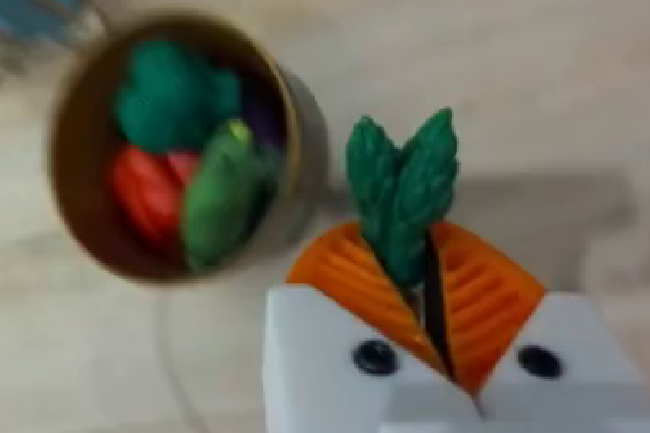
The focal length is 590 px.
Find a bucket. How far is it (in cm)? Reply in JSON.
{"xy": [87, 141], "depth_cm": 34.3}
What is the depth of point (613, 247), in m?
0.326
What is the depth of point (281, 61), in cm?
39.0
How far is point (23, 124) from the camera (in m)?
0.446
